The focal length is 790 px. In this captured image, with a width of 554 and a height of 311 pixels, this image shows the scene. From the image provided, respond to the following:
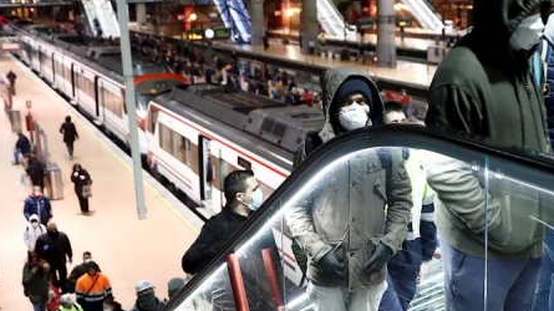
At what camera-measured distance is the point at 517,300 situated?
9.47 ft

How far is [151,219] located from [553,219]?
1572cm

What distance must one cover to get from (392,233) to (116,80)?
22.4m

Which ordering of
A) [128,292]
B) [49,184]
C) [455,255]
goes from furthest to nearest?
1. [49,184]
2. [128,292]
3. [455,255]

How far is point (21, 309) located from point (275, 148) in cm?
496

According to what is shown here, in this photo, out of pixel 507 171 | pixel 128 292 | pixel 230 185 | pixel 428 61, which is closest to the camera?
pixel 507 171

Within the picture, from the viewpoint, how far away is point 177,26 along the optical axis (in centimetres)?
6169

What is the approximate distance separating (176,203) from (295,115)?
5.56 m

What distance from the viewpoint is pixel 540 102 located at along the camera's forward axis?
11.9 feet

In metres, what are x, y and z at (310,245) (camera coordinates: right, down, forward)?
(0.17, 0.46, 3.99)

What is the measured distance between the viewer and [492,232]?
2751 millimetres

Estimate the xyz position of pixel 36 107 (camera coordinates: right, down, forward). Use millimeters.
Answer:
(-10080, -2003, 34668)

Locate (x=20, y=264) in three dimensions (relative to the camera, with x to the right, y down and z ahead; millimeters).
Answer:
(-4815, 2064, 15429)

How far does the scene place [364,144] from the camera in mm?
3374

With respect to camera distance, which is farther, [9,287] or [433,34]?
[433,34]

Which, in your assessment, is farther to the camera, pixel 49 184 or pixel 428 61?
pixel 428 61

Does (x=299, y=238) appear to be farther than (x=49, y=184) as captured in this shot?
No

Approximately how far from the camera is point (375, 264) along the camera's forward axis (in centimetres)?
368

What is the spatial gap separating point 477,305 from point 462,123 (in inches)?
30.8

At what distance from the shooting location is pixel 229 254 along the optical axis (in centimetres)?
459

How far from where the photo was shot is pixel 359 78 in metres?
4.72

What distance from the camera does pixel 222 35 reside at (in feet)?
136

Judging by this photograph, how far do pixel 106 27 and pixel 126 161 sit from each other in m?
49.4
